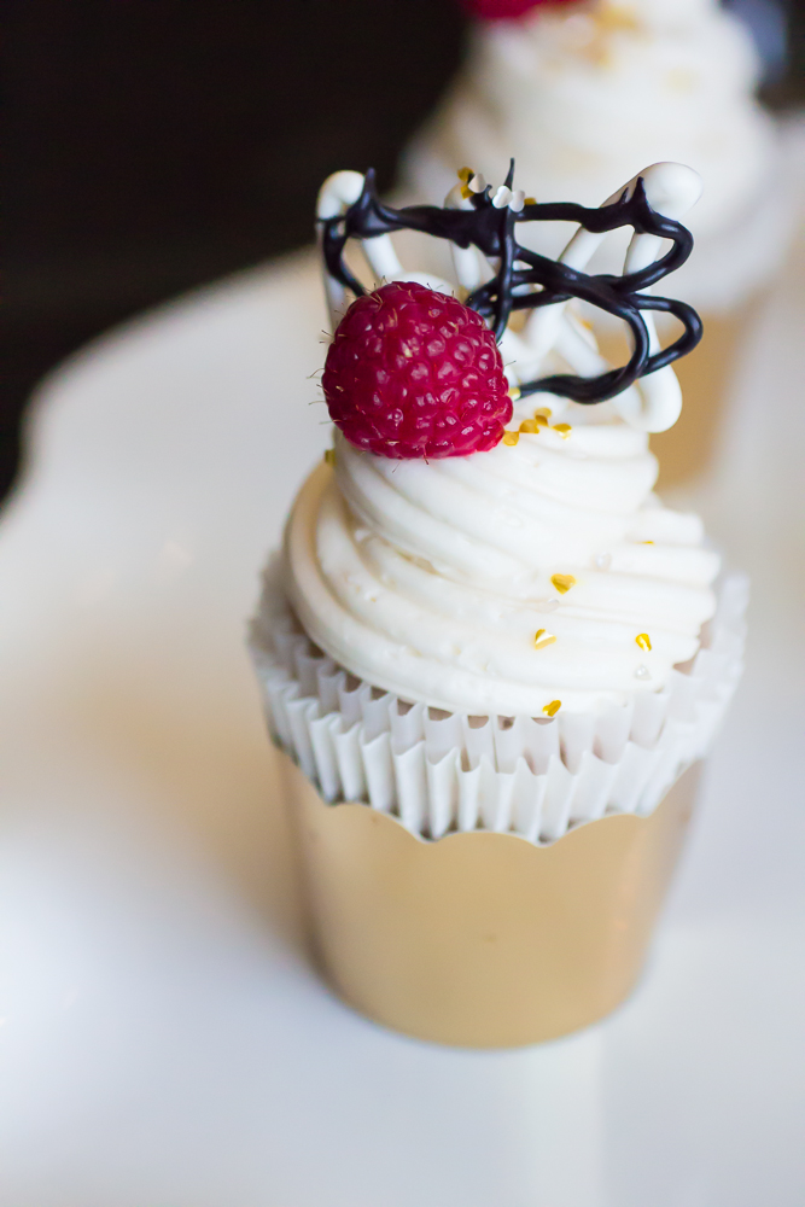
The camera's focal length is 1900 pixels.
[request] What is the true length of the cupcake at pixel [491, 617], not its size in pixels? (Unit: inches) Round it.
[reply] I'd say 5 inches.
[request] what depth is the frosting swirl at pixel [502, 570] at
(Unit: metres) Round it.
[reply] Around 0.25 metres.
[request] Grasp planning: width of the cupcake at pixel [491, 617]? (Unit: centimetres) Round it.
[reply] It measures about 6 centimetres.
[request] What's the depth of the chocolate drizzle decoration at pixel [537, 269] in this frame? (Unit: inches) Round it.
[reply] That's 10 inches.
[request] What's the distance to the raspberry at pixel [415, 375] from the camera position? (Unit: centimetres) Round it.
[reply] That's 24 centimetres.
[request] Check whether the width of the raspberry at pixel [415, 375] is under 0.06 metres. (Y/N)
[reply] Y
